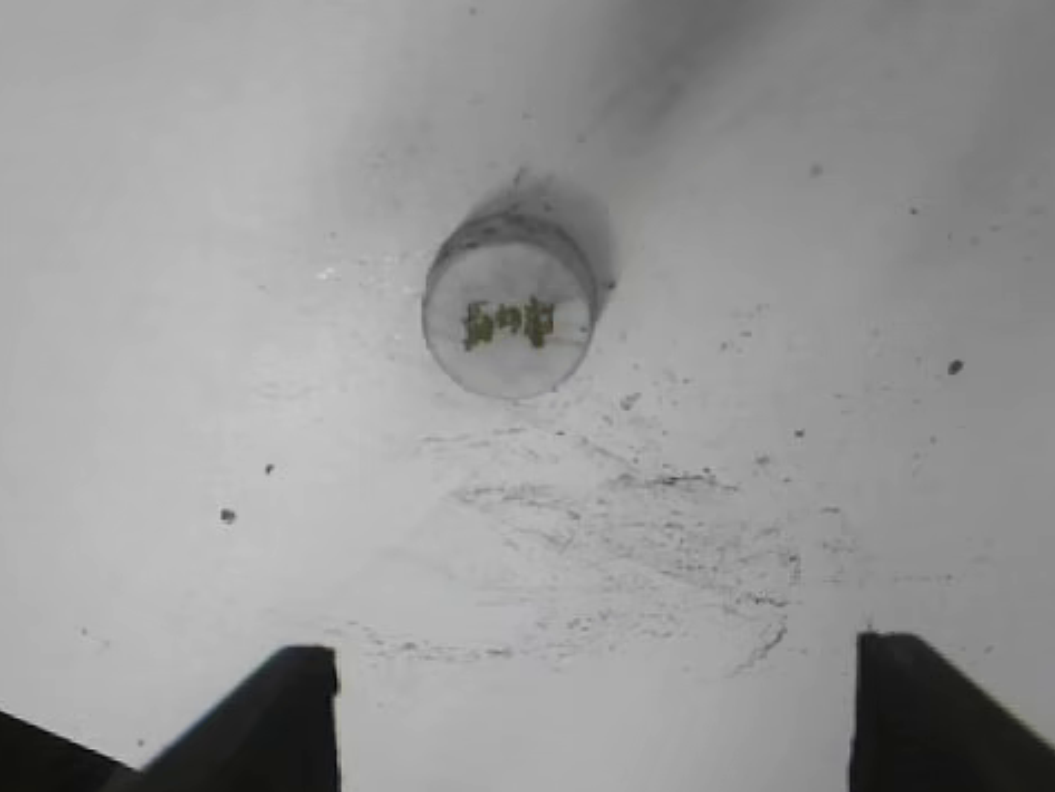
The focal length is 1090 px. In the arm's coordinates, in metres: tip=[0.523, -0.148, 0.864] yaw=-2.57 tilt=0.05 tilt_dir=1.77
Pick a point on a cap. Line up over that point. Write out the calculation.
Cap: pixel (509, 311)
Going straight down, the gripper lands at: (603, 405)
Offset right in the picture ≈ -0.016 m
Offset up in the picture ≈ 0.022 m
Picture right, in the arm's axes = (cos(yaw), sin(yaw)) = (cos(-2.57), sin(-2.57)) = (-0.841, -0.541)
Picture up, in the arm's axes = (-sin(yaw), cos(yaw)) = (0.541, -0.841)
Move = offset right × picture right + offset up × picture up = -0.016 × (-0.841, -0.541) + 0.022 × (0.541, -0.841) = (0.025, -0.010) m
New position = tip + move = (0.523, -0.148) + (0.025, -0.010) = (0.548, -0.158) m
Distance to move = √(0.025² + (-0.010)²) = 0.027 m
Lined up to begin with (within 0.02 m)? 0.027 ≥ 0.02, so no
